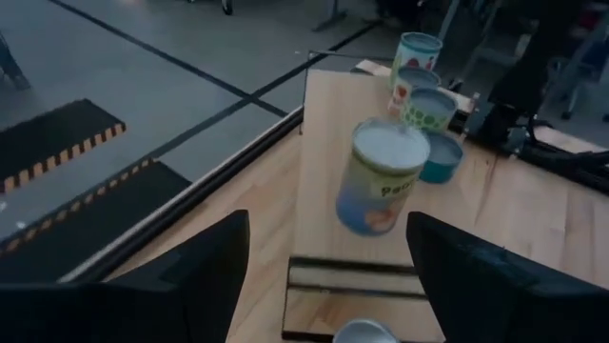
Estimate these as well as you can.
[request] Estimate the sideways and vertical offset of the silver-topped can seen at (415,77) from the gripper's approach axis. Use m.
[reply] It's 0.146 meters right and 0.036 meters up in the gripper's frame.
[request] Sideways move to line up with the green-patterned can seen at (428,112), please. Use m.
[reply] About 0.142 meters right.
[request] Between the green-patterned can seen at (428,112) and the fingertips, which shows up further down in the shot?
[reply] The fingertips are further down in the shot.
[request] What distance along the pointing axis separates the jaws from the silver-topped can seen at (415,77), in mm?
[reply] Around 369 millimeters to go.
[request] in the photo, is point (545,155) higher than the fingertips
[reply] Yes.
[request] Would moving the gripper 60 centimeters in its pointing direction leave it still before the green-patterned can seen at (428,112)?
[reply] No.
